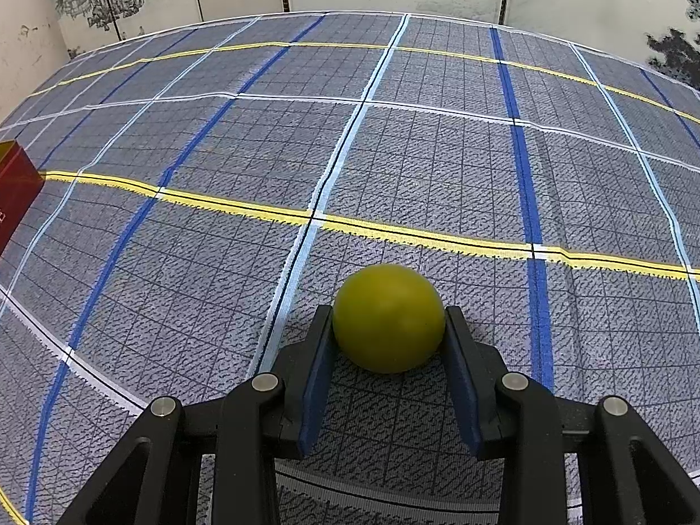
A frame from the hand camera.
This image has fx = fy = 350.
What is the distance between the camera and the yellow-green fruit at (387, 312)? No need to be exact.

Around 0.10m.

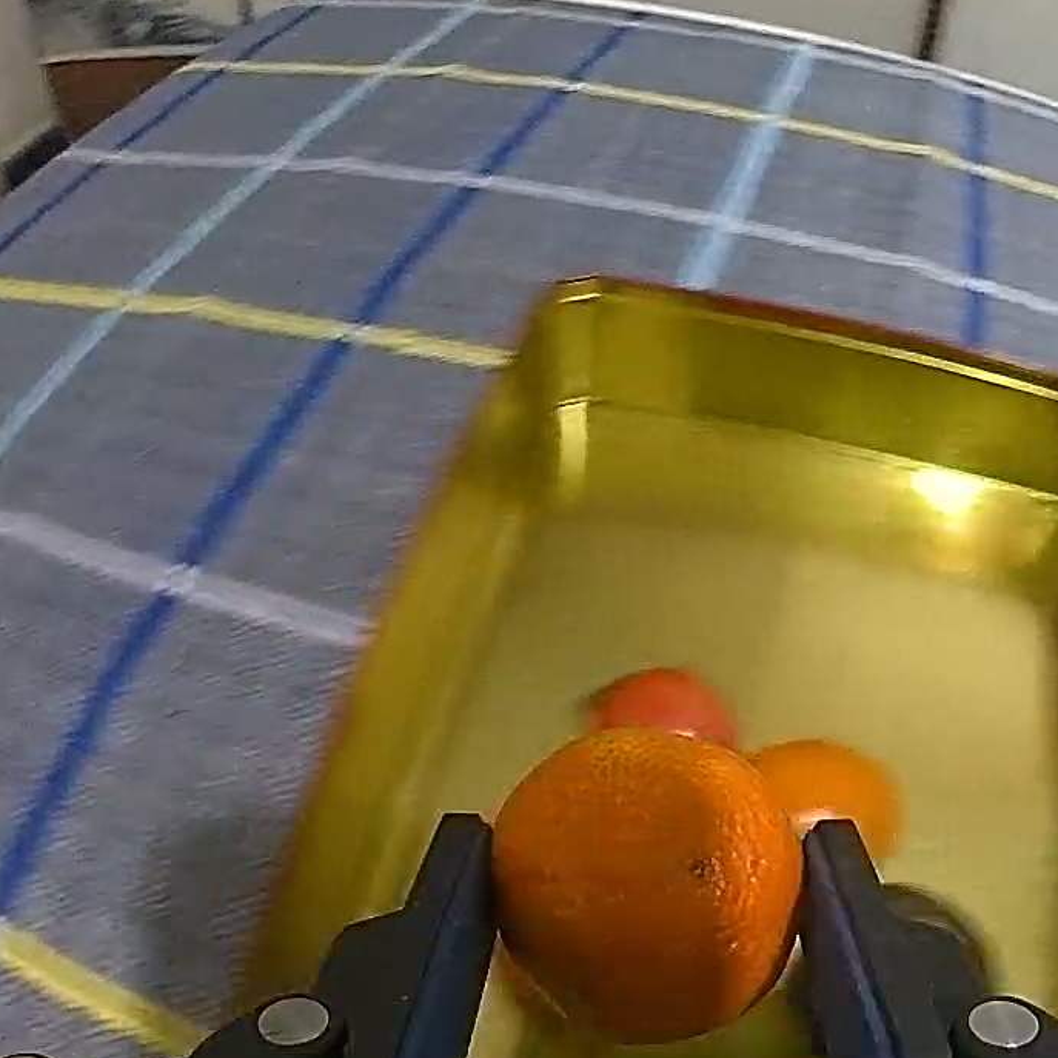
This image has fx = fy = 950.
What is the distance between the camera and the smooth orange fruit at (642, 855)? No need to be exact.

Around 0.10m.

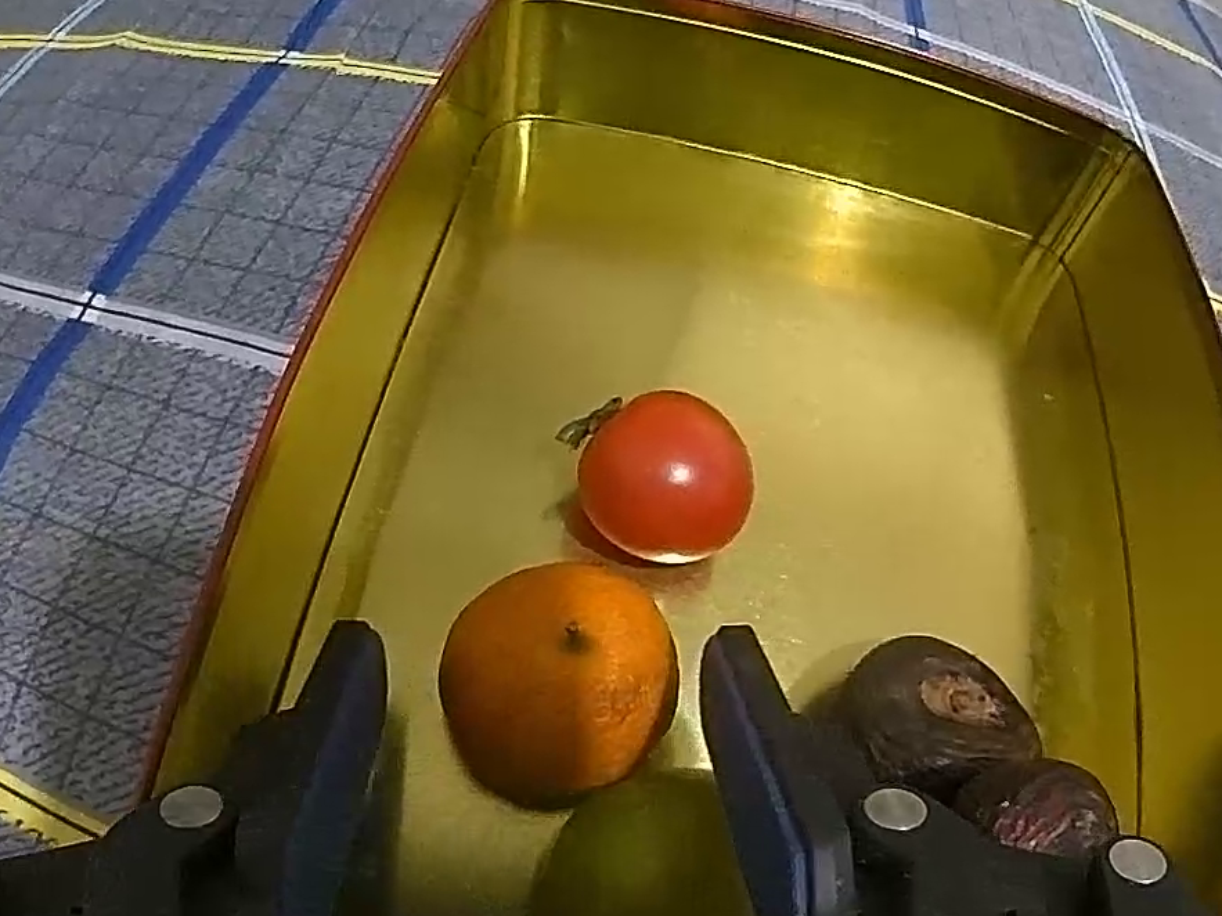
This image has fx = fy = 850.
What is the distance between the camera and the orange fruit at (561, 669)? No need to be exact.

Around 0.12m.

